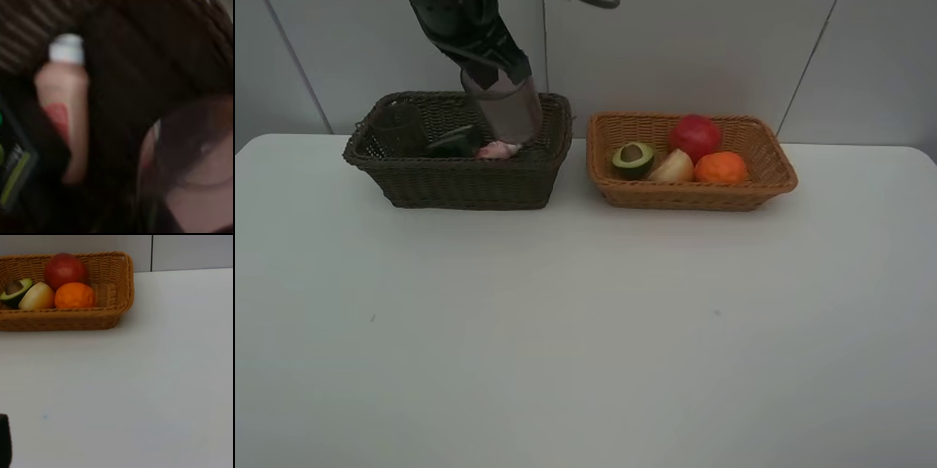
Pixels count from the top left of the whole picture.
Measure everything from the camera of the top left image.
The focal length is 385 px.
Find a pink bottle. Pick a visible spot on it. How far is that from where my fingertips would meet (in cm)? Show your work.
Where the fingertips would meet: at (139, 213), depth ~ 12.4 cm
Pink bottle: at (64, 100), depth ~ 30.0 cm
Ahead = object depth - fingertip depth = 30.0 - 12.4 = 17.6 cm
Right of the fingertips ~ -5.3 cm
Down from the fingertips ~ -4.5 cm
Distance = sqrt(ahead**2 + right**2 + down**2) = sqrt(17.6**2 + (-5.3)**2 + (-4.5)**2) = 18.9 cm
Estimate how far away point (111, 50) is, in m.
0.327
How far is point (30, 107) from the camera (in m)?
0.296
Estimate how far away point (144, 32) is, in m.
0.312
